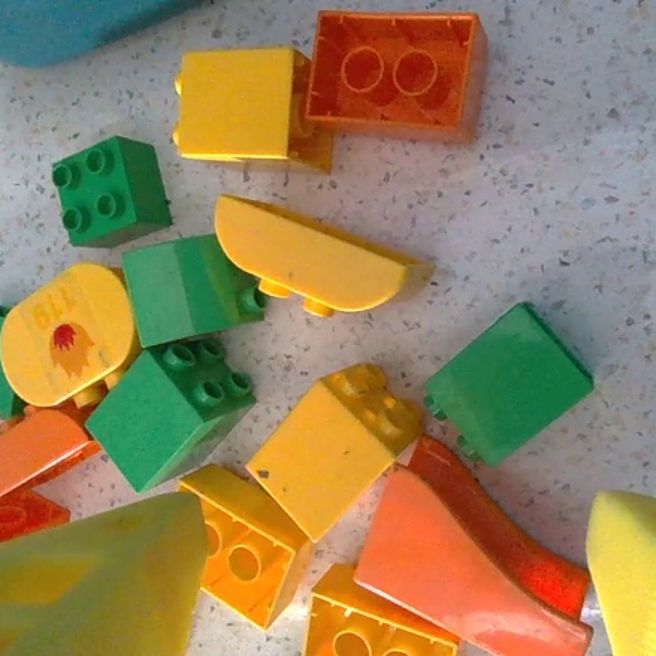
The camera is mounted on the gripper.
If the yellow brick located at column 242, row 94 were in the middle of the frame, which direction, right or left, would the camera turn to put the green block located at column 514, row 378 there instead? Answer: right
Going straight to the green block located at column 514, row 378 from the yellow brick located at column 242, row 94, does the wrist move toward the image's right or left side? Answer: right
